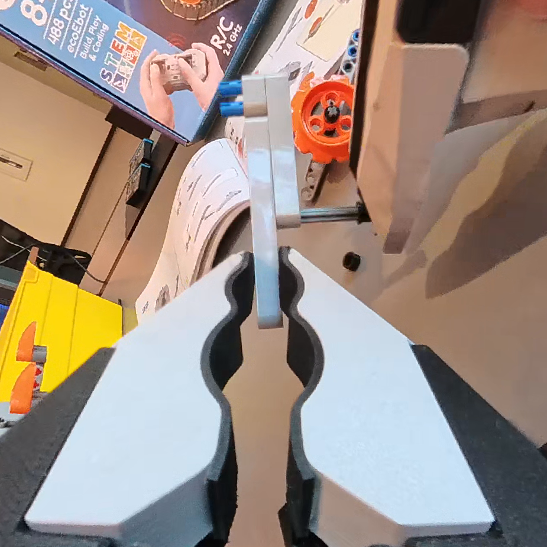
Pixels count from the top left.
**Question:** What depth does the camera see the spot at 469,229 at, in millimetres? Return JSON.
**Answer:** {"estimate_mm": 161}

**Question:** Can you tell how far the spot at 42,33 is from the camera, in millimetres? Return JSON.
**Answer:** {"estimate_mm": 396}

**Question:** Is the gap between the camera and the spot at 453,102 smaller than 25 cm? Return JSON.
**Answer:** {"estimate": true}

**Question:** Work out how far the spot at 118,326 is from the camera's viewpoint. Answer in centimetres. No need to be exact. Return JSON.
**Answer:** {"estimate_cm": 49}

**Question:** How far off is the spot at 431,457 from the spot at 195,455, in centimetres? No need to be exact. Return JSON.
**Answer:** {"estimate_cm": 4}

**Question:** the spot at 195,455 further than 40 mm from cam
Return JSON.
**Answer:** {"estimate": true}

